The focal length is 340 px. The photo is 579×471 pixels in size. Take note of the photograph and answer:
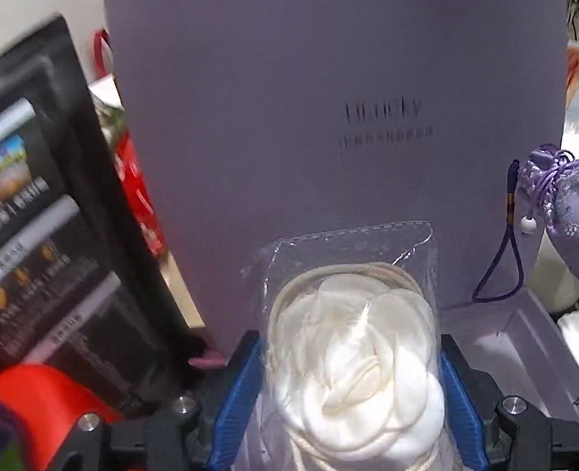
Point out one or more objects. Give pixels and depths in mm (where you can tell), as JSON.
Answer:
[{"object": "black printed pouch", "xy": [11, 231]}, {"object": "open lilac gift box", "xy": [528, 335], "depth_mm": 195}, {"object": "white fabric flower", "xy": [355, 390], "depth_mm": 82}]

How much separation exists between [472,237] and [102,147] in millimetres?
207

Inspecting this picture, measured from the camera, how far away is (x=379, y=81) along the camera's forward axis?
0.418 ft

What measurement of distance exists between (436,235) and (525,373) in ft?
0.478

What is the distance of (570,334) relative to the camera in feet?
0.621

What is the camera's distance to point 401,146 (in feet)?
0.470

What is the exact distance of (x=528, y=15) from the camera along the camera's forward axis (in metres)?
0.105

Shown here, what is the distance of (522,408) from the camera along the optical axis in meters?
0.061

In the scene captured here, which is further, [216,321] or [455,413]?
[216,321]

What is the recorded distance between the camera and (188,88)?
12.5 cm

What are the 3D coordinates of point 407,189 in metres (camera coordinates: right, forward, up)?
(0.056, 0.155, 0.023)

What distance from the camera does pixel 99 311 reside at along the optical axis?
0.161 metres

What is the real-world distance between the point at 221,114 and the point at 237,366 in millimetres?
97

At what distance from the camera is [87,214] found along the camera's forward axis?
150mm

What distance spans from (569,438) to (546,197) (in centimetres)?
8.9

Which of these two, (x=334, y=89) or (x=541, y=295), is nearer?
(x=334, y=89)

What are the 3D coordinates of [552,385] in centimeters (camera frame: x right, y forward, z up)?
(17.8, 16.3, -10.5)

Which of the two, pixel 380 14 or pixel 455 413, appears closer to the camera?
pixel 455 413
